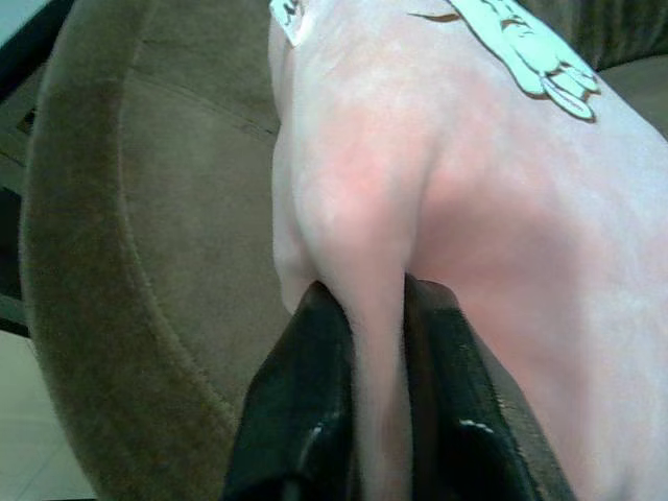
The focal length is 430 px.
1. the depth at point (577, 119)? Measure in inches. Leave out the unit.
6.0
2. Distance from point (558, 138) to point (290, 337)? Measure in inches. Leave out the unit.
4.6
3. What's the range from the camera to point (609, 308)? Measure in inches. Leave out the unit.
4.5
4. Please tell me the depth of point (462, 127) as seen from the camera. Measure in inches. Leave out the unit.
4.2
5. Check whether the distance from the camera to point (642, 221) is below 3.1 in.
nope
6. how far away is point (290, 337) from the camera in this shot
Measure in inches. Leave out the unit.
2.7
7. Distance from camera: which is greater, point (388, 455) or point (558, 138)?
point (558, 138)
